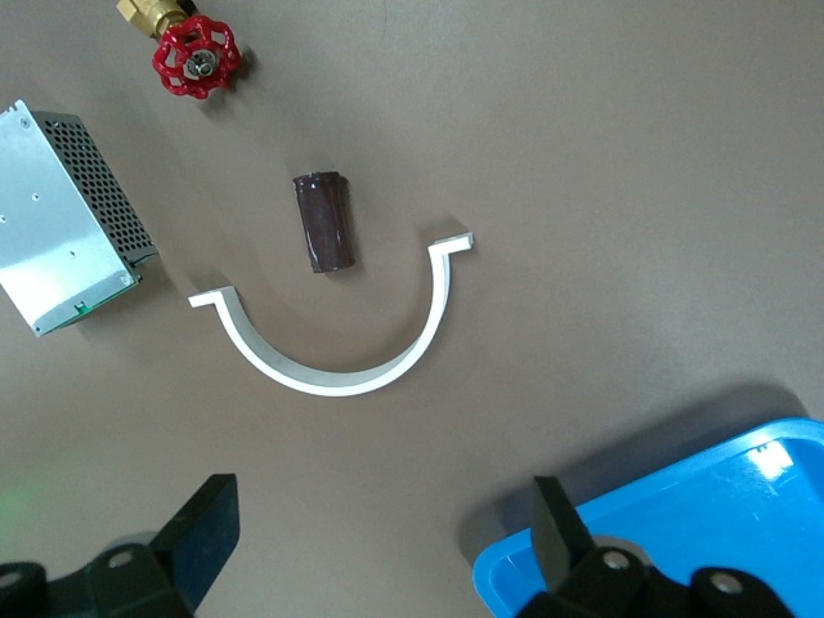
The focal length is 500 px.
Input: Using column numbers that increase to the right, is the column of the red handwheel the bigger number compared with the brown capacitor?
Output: No
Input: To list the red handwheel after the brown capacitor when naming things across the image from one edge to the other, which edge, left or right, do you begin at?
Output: Right
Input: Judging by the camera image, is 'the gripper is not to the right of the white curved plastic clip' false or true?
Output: False
